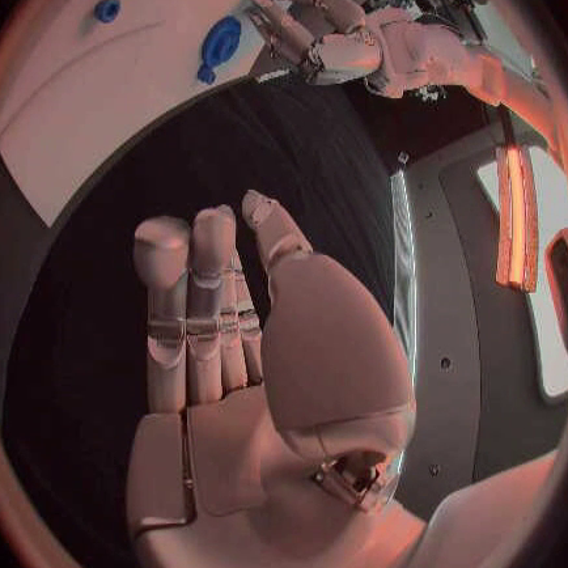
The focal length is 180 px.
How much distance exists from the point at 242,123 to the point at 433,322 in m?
1.833

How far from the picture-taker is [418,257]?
59.62 inches

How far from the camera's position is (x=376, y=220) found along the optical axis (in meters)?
1.523

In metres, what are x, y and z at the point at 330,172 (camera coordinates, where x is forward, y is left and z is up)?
(1.157, -0.339, 0.642)

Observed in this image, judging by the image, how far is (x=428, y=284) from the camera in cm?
135.0

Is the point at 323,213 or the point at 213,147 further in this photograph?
the point at 323,213

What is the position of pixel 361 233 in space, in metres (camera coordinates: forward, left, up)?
(1.306, -0.616, 0.316)

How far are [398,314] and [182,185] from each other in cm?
181.7

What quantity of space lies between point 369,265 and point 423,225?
0.959 metres

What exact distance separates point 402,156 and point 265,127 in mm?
2250

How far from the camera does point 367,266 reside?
1297 millimetres

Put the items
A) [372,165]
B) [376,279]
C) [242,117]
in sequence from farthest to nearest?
[372,165] → [376,279] → [242,117]

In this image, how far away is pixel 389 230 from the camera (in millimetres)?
1713

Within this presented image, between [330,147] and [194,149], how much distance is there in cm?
105.5

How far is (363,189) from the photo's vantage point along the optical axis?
1446 mm

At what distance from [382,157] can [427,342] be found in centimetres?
208.4

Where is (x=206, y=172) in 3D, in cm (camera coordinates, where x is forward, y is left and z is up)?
(62.9, 31.7, 36.9)

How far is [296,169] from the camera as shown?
0.944 metres

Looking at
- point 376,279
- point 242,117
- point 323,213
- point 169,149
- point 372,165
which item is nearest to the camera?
point 169,149

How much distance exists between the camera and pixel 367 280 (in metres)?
1.271

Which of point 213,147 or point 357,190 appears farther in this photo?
point 357,190

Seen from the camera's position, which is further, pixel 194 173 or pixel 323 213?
pixel 323 213

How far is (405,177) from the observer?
194.8cm
